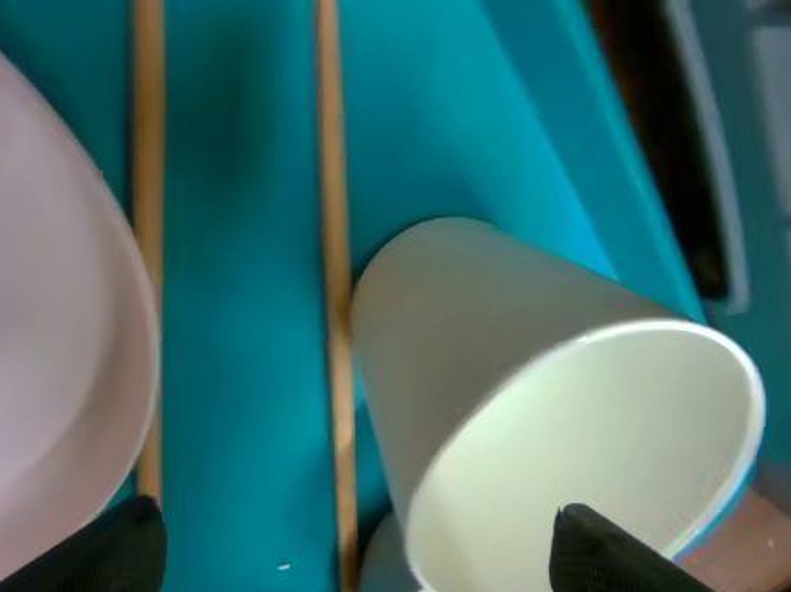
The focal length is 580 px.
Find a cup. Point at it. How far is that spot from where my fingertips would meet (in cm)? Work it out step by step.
Where the fingertips would meet: at (355, 526), depth ≈ 9.5 cm
Cup: at (559, 397), depth ≈ 14.8 cm
Forward = object depth − fingertip depth = 14.8 − 9.5 = 5.3 cm
Right of the fingertips ≈ 5.1 cm
Down from the fingertips ≈ -1.5 cm
Distance = √(forward² + right² + down²) = √(5.3² + 5.1² + (-1.5)²) = 7.5 cm
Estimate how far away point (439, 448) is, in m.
0.093
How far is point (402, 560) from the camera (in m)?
0.197
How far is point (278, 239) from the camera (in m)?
0.160
